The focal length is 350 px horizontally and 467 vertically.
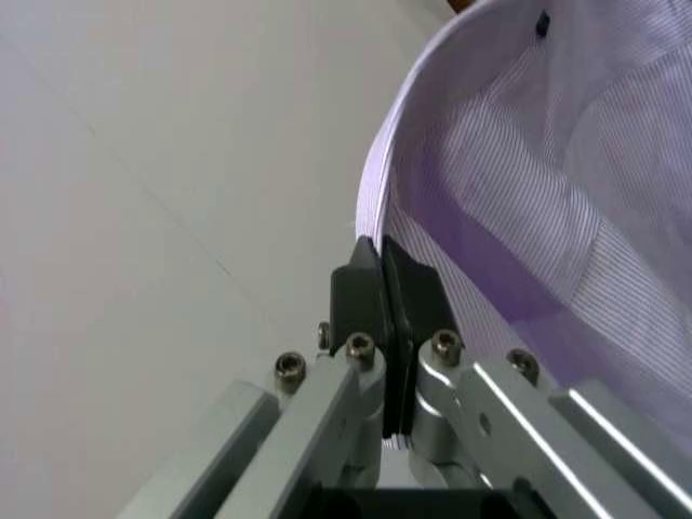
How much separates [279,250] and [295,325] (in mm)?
116

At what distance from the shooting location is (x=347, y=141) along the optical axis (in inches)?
30.79

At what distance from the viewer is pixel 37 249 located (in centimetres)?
53.3

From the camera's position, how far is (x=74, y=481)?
49.7cm

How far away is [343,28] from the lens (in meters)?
0.85

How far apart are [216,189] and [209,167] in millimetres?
36

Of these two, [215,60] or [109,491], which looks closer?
[109,491]

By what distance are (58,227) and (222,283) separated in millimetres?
258

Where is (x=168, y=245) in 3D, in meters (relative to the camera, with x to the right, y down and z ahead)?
(-0.307, -0.021, 0.610)

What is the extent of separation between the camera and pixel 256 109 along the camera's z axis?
725 millimetres

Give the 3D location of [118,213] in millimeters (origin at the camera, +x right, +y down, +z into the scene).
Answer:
(-382, -61, 588)

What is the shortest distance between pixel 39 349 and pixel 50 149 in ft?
0.80

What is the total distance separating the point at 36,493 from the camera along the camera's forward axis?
1.572 ft

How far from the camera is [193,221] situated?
634 millimetres

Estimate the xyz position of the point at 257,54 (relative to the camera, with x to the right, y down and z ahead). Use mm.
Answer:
(-185, -336, 751)

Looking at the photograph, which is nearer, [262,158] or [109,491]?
[109,491]

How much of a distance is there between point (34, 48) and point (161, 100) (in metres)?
0.20

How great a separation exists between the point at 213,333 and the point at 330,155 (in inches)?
14.32

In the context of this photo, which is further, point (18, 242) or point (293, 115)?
point (293, 115)

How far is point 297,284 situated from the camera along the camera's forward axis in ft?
2.25

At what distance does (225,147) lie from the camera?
68.4cm
